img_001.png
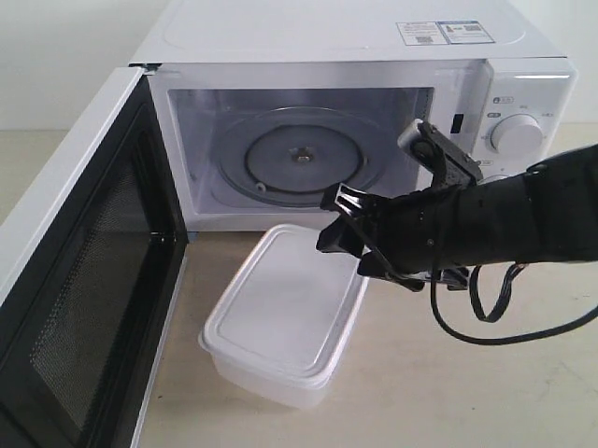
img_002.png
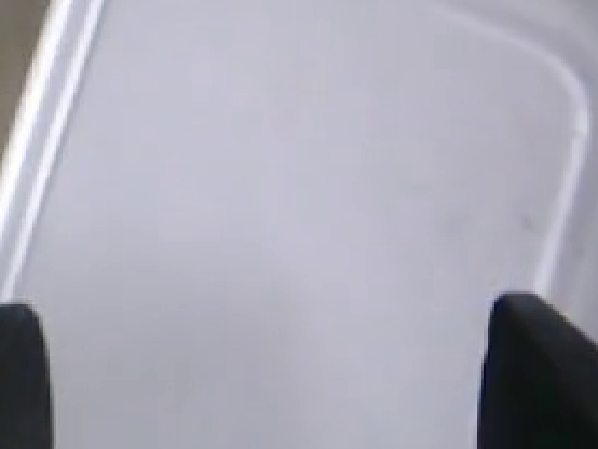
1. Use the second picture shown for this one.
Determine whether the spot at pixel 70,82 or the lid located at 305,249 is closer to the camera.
The lid located at 305,249.
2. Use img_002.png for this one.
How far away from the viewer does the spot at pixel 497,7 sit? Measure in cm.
Approx. 15.8 cm.
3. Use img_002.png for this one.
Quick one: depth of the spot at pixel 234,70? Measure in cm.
Approx. 19.2 cm.
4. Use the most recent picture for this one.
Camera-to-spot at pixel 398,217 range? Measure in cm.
Approx. 16.9 cm.
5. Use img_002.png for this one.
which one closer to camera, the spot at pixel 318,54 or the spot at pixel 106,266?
The spot at pixel 318,54.
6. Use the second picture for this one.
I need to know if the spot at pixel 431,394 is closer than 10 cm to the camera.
No.
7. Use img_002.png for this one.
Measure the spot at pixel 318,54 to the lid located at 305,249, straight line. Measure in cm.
Approx. 3.3 cm.
